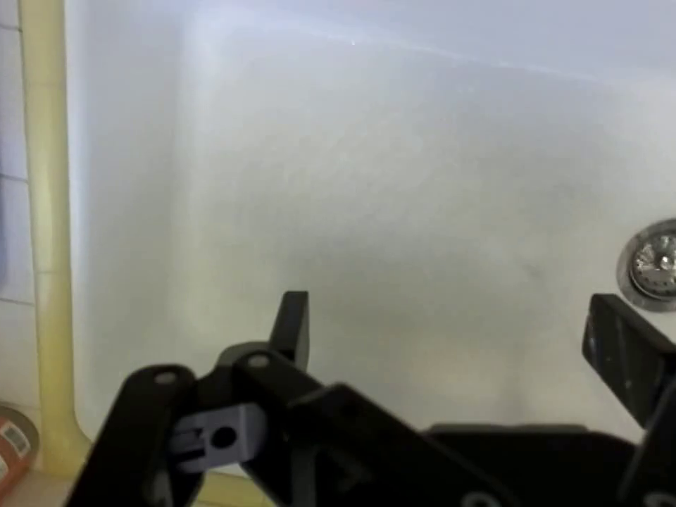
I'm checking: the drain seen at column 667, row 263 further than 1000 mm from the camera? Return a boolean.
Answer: false
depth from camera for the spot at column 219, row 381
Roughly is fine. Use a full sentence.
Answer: The range from the camera to the spot at column 219, row 381 is 116 mm.
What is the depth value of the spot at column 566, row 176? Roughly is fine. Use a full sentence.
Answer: The spot at column 566, row 176 appears at a camera distance of 538 mm.
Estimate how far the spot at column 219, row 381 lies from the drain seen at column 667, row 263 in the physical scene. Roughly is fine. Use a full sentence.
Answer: Between the drain seen at column 667, row 263 and the spot at column 219, row 381, the distance is 593 mm.
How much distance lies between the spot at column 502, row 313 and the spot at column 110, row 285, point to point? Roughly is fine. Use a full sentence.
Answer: The distance separating the spot at column 502, row 313 and the spot at column 110, row 285 is roughly 422 mm.
